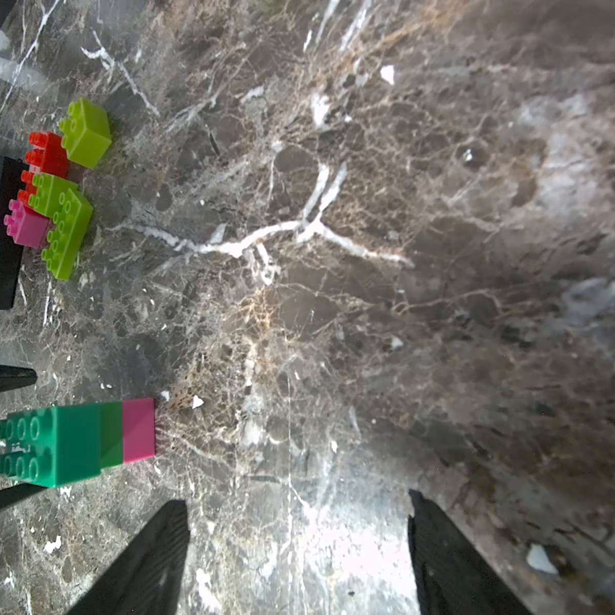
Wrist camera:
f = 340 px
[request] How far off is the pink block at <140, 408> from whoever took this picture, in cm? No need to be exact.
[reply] 20 centimeters
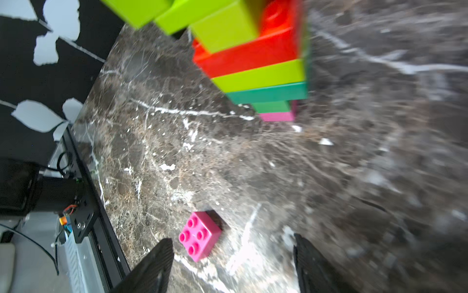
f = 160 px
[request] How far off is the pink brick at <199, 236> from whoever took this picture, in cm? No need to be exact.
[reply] 17 centimeters
